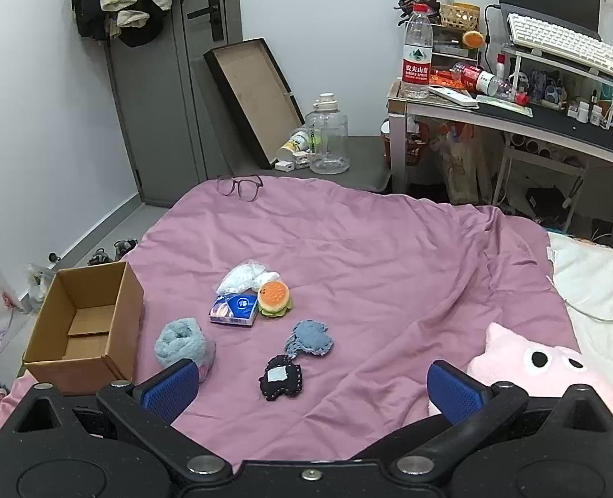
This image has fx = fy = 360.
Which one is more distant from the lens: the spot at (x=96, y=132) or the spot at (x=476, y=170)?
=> That's the spot at (x=96, y=132).
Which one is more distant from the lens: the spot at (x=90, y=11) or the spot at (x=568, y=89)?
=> That's the spot at (x=90, y=11).
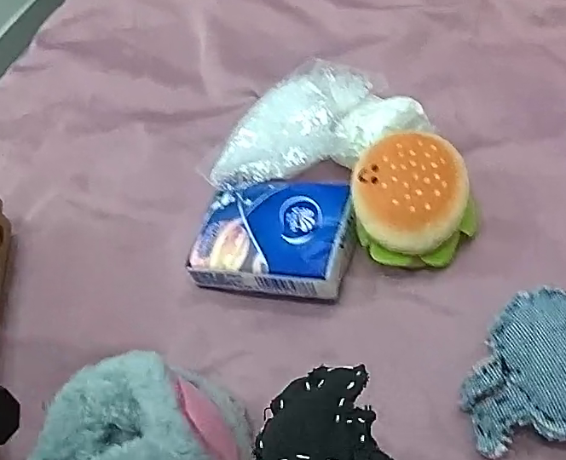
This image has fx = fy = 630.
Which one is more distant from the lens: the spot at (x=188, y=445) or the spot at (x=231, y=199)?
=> That's the spot at (x=231, y=199).
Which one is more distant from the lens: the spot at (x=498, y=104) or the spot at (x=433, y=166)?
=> That's the spot at (x=498, y=104).
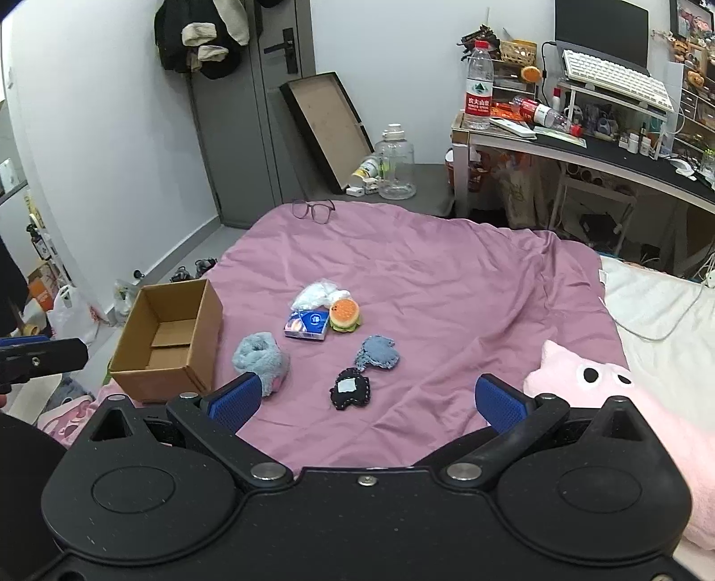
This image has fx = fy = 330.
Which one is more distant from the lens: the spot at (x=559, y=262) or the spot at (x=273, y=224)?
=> That's the spot at (x=273, y=224).
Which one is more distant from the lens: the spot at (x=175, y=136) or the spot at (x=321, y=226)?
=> That's the spot at (x=175, y=136).
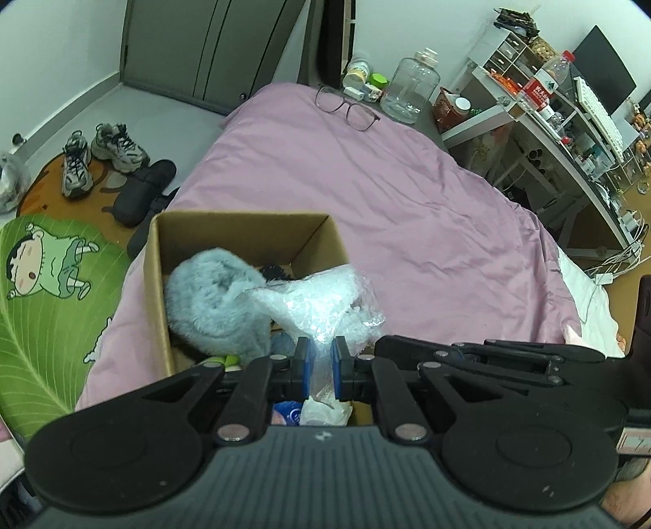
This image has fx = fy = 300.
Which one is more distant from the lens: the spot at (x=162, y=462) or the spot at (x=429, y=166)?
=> That's the spot at (x=429, y=166).
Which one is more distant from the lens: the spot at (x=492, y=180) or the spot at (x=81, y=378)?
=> That's the spot at (x=492, y=180).
